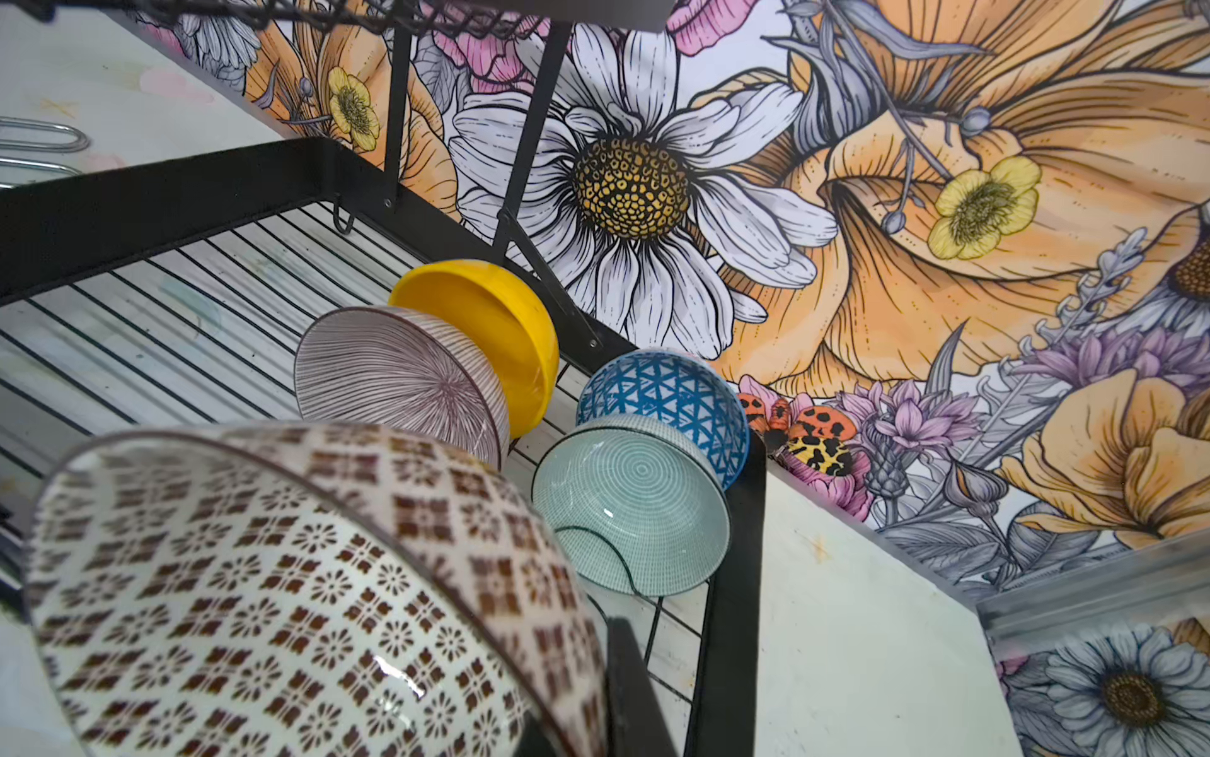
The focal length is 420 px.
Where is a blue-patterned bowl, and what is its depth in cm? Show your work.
Pixel: (662, 385)
Opposite edges: (596, 373), (749, 440)
Span in pixels = √((749 - 596)² + (440 - 373)²) = 167 px
True span ≈ 10.8 cm
Depth = focal length · true span / span in pixels = 420 · 10.8 / 167 = 27.2 cm
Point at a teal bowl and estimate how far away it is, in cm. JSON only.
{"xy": [628, 492], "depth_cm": 27.7}
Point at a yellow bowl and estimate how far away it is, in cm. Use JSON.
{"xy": [468, 293], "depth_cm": 24.1}
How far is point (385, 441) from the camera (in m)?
0.07
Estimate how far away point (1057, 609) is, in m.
0.42
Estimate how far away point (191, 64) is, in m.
0.44
